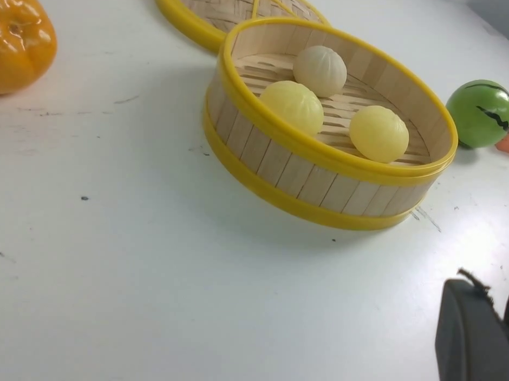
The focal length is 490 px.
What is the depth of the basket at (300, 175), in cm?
38.8
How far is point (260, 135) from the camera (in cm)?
35.5
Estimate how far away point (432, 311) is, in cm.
36.3
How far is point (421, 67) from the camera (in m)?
0.702
